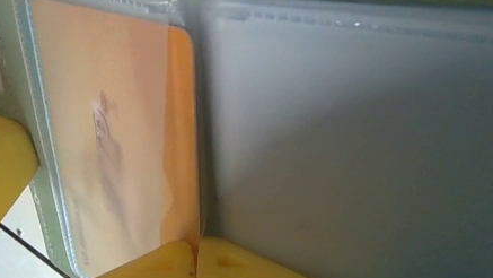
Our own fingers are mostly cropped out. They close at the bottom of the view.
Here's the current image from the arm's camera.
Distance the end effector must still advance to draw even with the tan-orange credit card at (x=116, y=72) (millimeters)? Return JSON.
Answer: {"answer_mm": 25}
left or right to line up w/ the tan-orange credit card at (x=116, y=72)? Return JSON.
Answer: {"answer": "left"}
